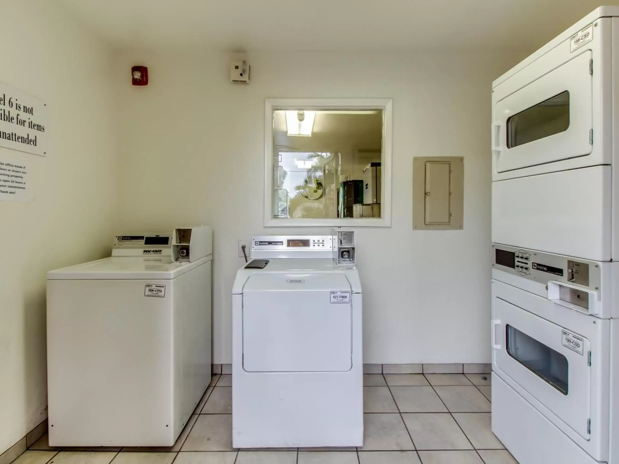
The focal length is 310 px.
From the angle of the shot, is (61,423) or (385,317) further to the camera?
(385,317)

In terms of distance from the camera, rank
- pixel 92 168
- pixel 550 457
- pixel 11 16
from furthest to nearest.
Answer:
pixel 92 168
pixel 11 16
pixel 550 457

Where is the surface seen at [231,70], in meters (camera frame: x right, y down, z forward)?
(-0.58, -1.22, 2.37)

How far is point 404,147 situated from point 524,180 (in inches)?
43.8

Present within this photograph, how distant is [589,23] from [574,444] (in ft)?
5.27

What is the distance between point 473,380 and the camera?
7.83 feet

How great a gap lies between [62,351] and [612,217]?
252cm

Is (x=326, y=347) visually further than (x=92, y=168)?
No

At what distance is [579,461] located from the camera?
1.19m

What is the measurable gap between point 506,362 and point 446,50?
2.22m

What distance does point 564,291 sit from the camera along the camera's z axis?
125 cm

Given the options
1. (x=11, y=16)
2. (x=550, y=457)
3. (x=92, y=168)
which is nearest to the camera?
(x=550, y=457)

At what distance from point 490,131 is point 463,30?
2.51ft

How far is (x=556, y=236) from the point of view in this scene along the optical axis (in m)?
1.28

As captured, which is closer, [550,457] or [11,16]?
[550,457]

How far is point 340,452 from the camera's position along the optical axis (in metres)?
1.65

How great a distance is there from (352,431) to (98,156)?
2.45 metres

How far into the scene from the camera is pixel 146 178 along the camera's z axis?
2487mm

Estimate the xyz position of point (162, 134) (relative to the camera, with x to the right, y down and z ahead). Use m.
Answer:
(-1.14, -0.76, 2.48)

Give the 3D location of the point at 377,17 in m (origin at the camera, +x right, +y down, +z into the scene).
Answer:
(0.43, -1.36, 1.98)

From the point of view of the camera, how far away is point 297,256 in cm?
230

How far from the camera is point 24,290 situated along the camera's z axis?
169 cm

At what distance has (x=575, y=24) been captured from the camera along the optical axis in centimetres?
114
